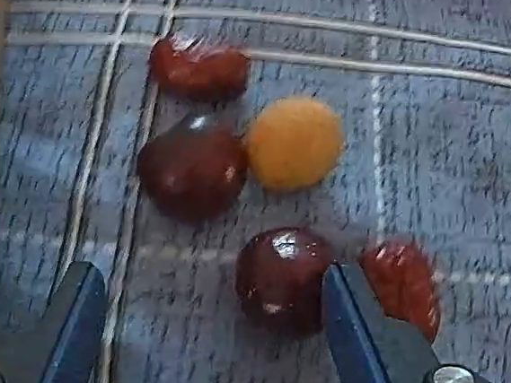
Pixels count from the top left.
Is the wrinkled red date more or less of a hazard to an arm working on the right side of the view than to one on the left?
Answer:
More.
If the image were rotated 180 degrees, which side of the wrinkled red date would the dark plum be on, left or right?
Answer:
Right.
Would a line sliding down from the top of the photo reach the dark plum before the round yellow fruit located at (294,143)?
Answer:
No.
